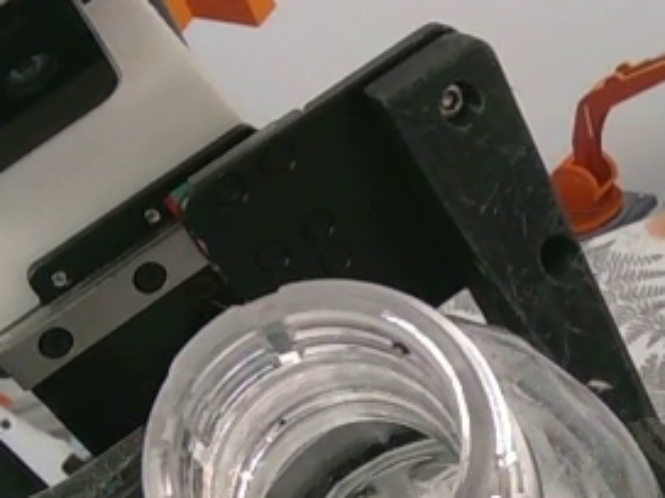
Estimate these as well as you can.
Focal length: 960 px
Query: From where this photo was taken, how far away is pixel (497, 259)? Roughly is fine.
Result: 165 millimeters.
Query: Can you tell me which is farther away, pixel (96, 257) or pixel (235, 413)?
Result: Pixel (96, 257).
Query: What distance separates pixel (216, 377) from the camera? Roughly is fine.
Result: 111 millimeters.
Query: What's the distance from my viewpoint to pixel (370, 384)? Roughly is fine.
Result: 110 millimeters.
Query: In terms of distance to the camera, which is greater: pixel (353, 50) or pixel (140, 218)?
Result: Pixel (353, 50).
